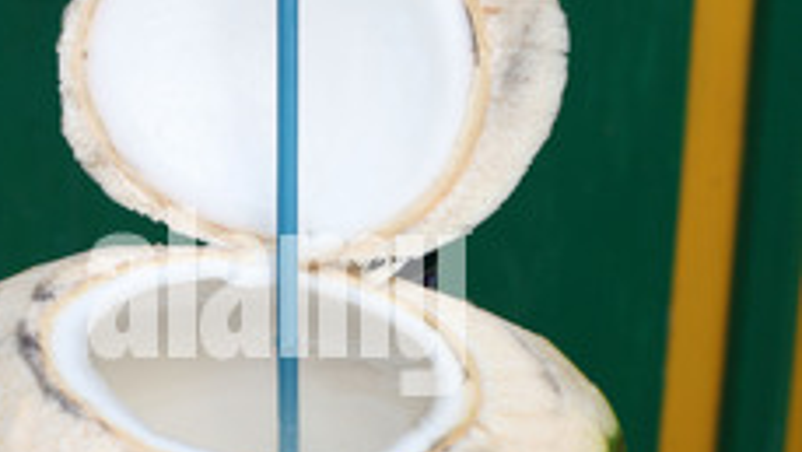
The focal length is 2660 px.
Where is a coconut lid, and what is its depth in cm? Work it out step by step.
Position in the image: (365, 57)
Edges: (61, 50), (562, 61)
Size in pixels = √((562 − 61)² + (61 − 50)²) = 501 px
Actual size ≈ 13.6 cm
Depth = focal length × actual size ÷ size in pixels = 2660 × 13.6 ÷ 501 = 72.2 cm
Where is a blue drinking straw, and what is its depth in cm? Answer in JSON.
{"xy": [285, 85], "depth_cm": 67.5}
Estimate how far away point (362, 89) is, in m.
0.733
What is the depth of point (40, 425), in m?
0.629
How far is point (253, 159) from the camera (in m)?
0.735
